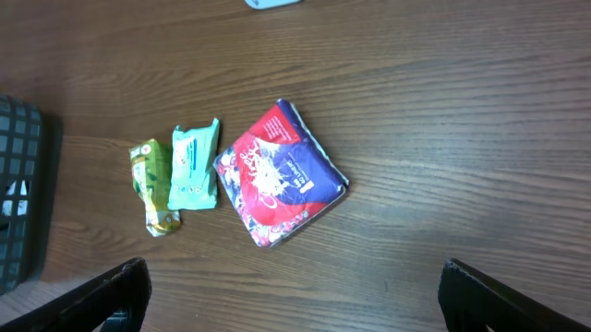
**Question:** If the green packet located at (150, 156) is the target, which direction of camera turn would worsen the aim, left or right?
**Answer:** Right

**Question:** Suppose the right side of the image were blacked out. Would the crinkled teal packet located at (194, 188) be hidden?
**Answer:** No

